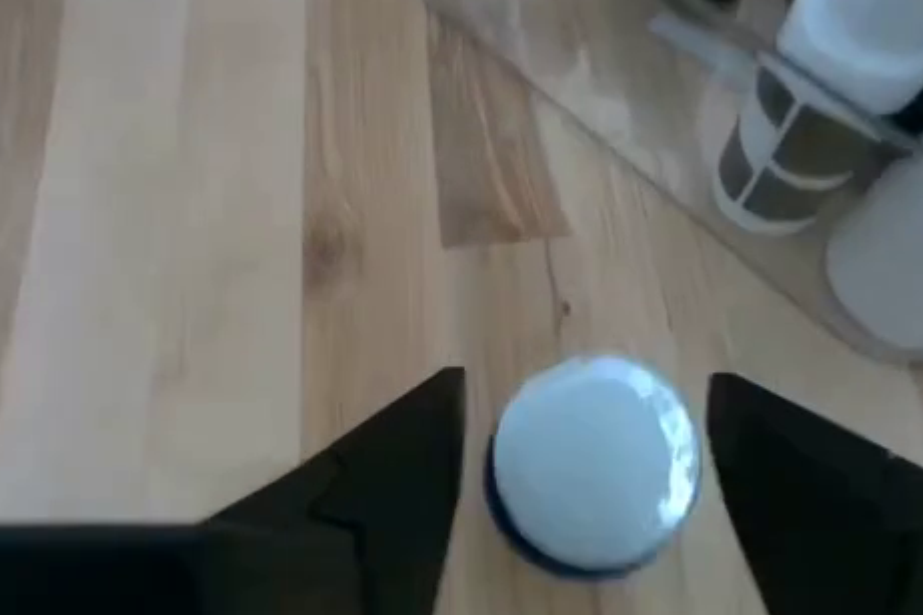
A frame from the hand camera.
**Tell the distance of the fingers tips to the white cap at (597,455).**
27 millimetres

